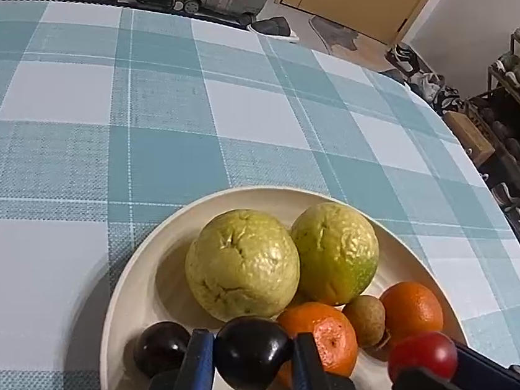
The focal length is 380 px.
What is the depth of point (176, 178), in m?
0.228
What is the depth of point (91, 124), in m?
0.225
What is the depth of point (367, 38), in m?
2.245
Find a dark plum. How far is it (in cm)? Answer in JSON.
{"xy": [252, 362], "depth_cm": 11.2}
